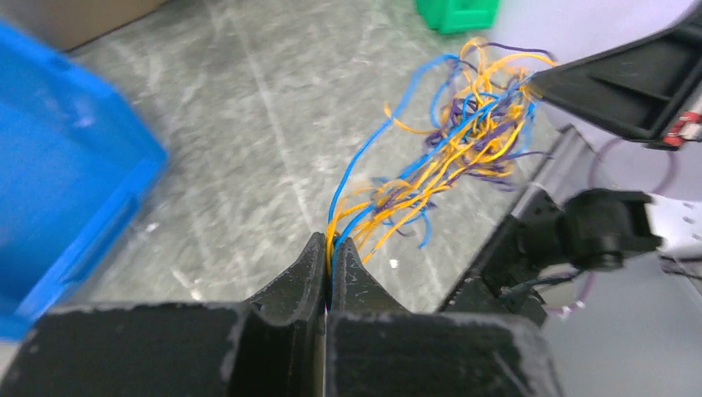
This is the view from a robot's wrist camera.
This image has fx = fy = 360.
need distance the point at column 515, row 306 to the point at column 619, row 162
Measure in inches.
15.1in
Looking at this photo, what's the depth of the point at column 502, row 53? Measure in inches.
24.5in
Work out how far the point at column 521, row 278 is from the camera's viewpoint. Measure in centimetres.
46.6cm
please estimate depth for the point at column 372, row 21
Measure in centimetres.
50.2cm
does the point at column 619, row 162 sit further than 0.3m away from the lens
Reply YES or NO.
YES
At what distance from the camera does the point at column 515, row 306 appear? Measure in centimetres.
45.1cm
